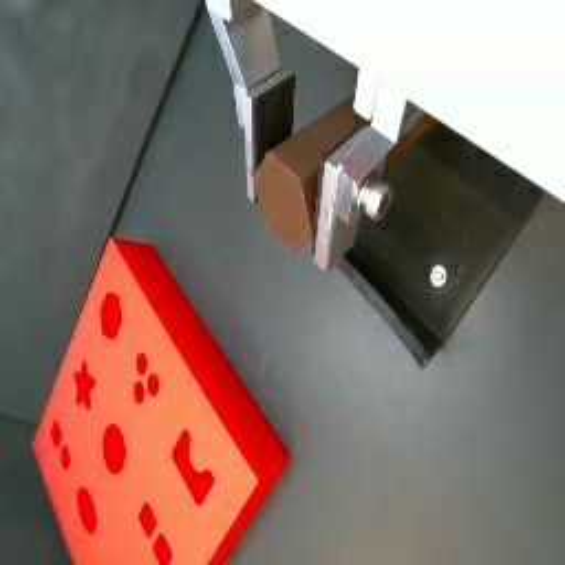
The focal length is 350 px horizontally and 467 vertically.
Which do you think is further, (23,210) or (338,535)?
(23,210)

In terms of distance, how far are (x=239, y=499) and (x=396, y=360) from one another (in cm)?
13.8

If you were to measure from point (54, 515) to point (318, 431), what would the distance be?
37.5 cm

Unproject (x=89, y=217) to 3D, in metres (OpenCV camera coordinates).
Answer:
(-0.218, -0.059, 0.402)

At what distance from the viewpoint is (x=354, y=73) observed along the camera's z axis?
0.271 meters

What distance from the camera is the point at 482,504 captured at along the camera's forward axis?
8.57 inches

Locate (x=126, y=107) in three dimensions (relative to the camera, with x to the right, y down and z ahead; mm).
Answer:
(-160, -143, 368)

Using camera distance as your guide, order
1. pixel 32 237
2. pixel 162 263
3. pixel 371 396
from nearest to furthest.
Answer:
pixel 371 396, pixel 162 263, pixel 32 237

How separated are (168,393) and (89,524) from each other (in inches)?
6.60

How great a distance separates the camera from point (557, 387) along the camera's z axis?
20.1 centimetres

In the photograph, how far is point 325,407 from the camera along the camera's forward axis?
27.5 centimetres

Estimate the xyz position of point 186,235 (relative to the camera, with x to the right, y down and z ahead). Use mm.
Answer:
(-92, -39, 357)

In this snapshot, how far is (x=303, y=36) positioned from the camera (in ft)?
0.966

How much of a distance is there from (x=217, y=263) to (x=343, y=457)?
0.568ft

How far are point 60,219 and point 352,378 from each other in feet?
1.159

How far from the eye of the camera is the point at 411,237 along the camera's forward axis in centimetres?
23.8

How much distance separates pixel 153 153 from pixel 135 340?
0.542 feet

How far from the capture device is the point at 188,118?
1.183 ft

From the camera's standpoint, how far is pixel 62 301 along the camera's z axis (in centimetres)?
43.2

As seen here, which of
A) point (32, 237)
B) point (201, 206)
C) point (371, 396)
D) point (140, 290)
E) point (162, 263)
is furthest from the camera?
point (32, 237)

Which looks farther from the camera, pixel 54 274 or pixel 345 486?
pixel 54 274

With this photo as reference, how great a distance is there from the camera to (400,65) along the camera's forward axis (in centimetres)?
7.5

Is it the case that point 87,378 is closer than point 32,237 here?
Yes
